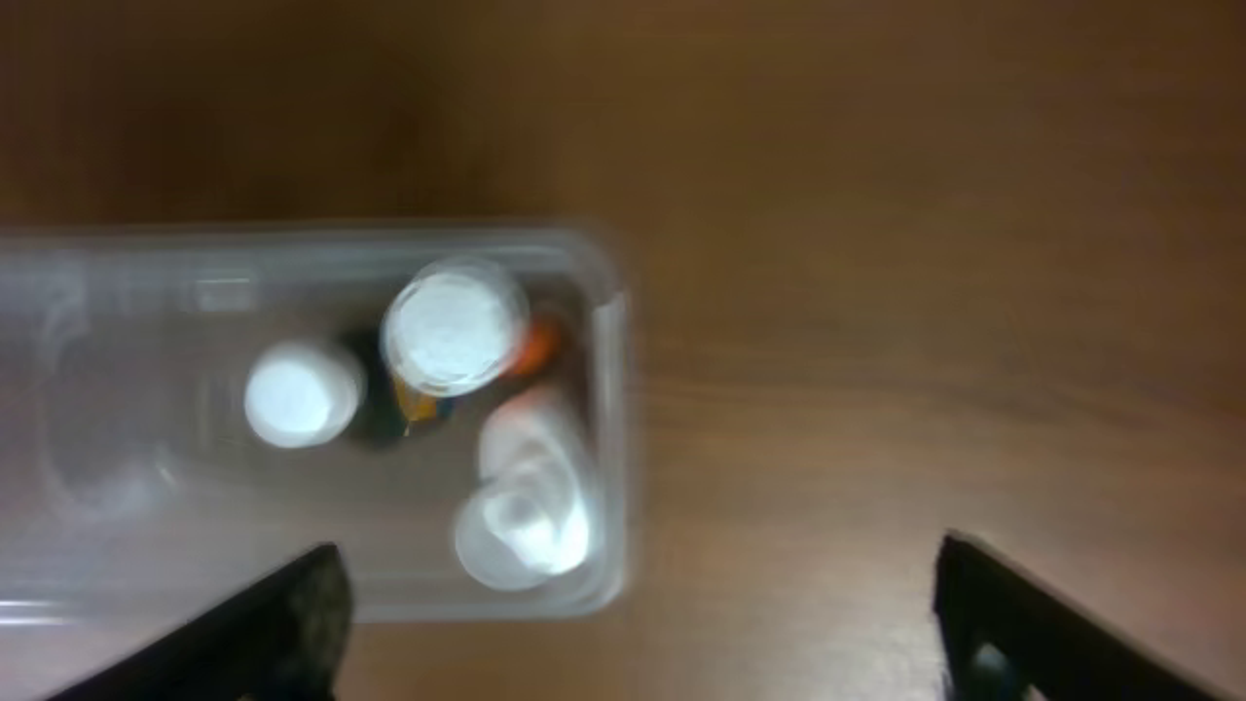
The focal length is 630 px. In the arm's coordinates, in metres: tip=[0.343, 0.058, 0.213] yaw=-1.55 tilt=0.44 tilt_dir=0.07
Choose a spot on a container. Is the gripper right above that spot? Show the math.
Container: pixel (158, 507)
Where the gripper would land: (631, 423)
Offset right in the picture ≈ -0.250 m
Offset up in the picture ≈ -0.047 m
Picture right, in the arm's axes = (cos(yaw), sin(yaw)) = (cos(-1.55), sin(-1.55)) = (0.021, -1.000)
Picture up, in the arm's axes = (-sin(yaw), cos(yaw)) = (1.000, 0.021)
Move = offset right × picture right + offset up × picture up = -0.250 × (0.021, -1.000) + (-0.047) × (1.000, 0.021) = (-0.052, 0.249) m
Target = tip + move = (0.343, 0.058) + (-0.052, 0.249) = (0.291, 0.307) m
Length of the move = √((-0.052)² + 0.249²) = 0.254 m
Lined up (within 0.02 m)? 0.254 ≥ 0.02, so no
